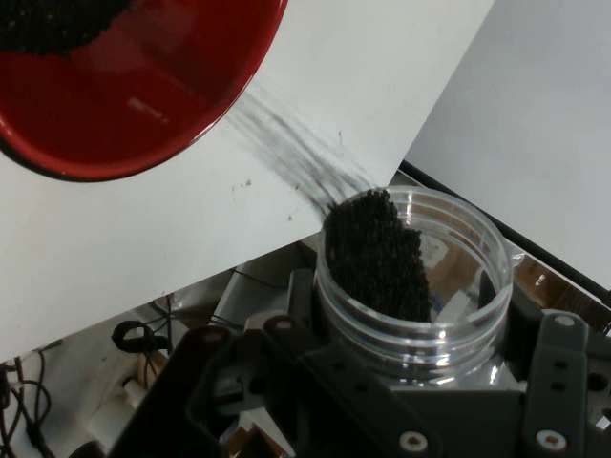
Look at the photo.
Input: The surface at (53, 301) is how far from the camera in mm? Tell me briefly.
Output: Close to 371 millimetres.
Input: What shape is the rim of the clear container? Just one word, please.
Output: Round
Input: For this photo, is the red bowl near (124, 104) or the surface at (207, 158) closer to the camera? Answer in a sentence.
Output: The red bowl near (124, 104) is nearer the lens.
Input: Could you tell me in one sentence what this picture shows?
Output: A robotic gripper holds a clear plastic jar with dark, grainy material at the edge of a white table, near a red bowl holding more dark material.
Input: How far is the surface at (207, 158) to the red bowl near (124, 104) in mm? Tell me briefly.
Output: About 148 millimetres apart.
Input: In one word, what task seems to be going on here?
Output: Pouring
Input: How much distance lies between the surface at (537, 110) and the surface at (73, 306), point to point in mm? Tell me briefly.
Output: Around 981 millimetres, point to point.
